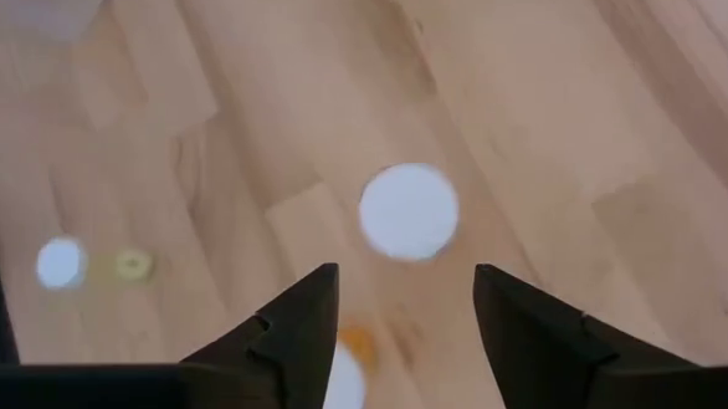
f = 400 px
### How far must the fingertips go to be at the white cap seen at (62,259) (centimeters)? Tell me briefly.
27.7 centimeters, roughly.

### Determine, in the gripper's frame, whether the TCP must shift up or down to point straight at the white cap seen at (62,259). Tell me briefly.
It's down in the gripper's frame.

